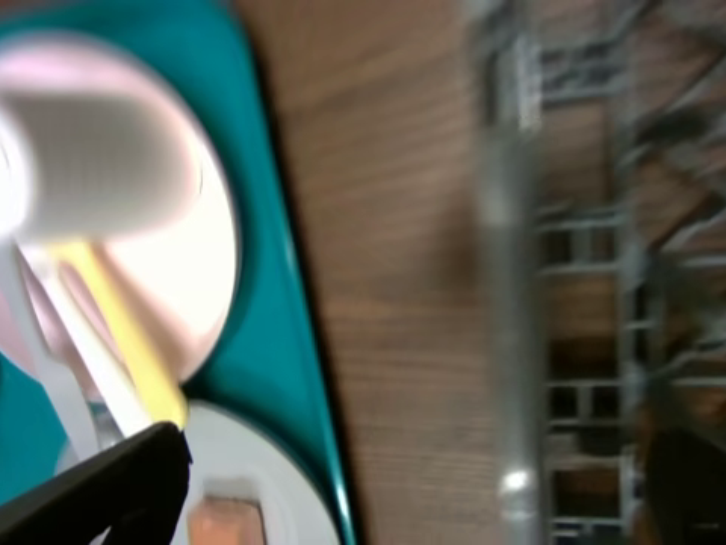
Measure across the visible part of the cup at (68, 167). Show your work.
Physical size: about 5.9 cm
Endpoints: (68, 93), (68, 238)
Size in pixels = 238 - 93 = 145 px
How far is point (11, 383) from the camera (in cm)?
31.2
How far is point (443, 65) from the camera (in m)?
0.217
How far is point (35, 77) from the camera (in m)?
0.243
